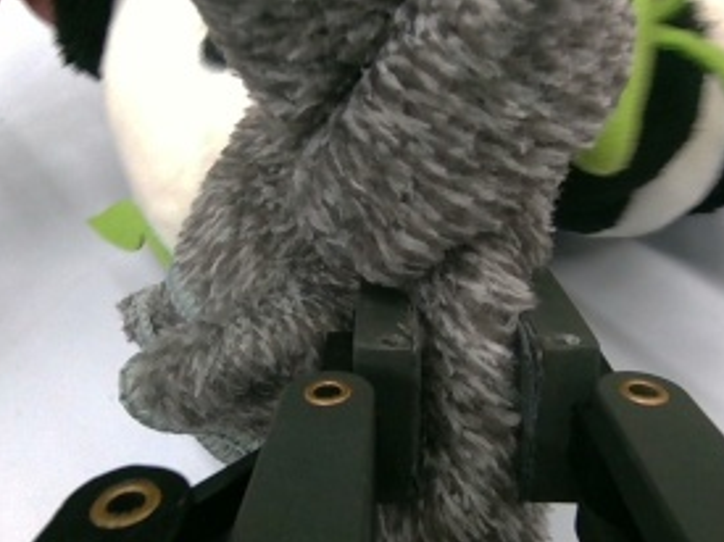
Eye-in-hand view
> I want to know how far pixel (509,398) is from the camera. Reply in plain English.
The distance from the camera to pixel (509,398) is 7.7 cm.
> Length of the straight line joining pixel (75,219) and pixel (469,117)? Reply in plain English.
Pixel (469,117) lies at a distance from pixel (75,219) of about 26.6 cm.
> What's the camera's distance to pixel (462,445)? Reply in plain English.
The camera sees pixel (462,445) at a depth of 7.7 cm.
> Which of these two is further from the camera: pixel (469,117), pixel (248,148)? Reply in plain English.
Of pixel (469,117) and pixel (248,148), the one farther from the camera is pixel (248,148).
> which one is more distant pixel (75,219) or pixel (522,43)
Reply in plain English.
In terms of distance to the camera, between pixel (75,219) and pixel (522,43) the larger belongs to pixel (75,219).
